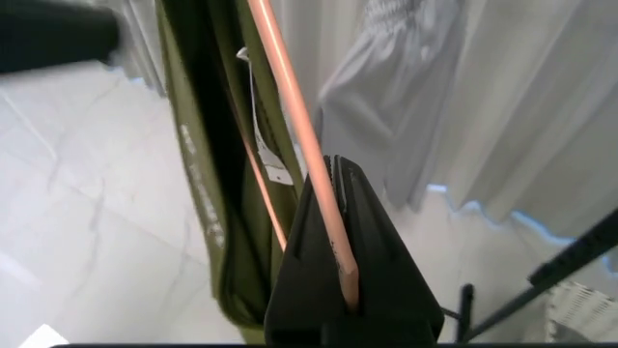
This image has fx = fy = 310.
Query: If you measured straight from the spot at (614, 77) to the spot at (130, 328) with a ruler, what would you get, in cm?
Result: 163.7 centimetres
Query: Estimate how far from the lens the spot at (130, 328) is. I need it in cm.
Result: 102.3 centimetres
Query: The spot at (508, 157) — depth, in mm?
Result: 1131 millimetres
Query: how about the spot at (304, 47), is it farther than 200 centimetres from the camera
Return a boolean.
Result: False
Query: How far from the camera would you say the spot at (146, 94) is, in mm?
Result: 1939 millimetres
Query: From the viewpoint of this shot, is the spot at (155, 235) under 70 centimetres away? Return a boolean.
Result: False
